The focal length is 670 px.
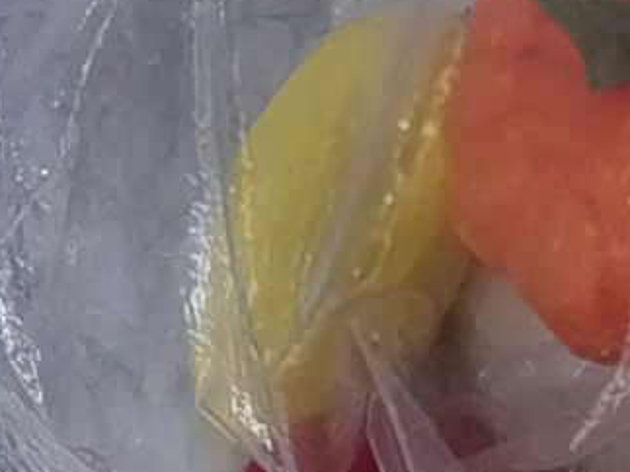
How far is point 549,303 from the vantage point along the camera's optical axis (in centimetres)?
11.4

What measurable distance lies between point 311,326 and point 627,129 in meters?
0.08

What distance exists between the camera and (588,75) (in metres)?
0.11

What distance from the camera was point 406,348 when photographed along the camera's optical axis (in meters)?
0.15

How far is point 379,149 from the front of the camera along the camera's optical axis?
138 mm

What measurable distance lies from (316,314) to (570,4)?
8.3cm

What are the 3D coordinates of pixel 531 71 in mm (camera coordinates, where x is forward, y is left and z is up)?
(118, -40, 31)

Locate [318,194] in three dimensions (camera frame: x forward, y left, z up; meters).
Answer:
(0.144, -0.001, 0.009)

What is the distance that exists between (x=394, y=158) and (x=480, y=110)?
21 mm

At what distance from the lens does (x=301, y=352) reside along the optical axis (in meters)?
0.15

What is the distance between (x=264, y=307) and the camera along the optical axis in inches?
5.95

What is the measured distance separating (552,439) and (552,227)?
0.170 feet

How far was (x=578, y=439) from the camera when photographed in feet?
0.43

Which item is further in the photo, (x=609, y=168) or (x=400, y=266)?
(x=400, y=266)

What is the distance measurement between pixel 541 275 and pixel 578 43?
0.04 metres

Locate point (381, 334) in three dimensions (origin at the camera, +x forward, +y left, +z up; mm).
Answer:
(146, -14, -22)

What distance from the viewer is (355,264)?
14.2 cm

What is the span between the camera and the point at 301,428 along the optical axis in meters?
0.15

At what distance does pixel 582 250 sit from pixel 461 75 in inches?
1.74
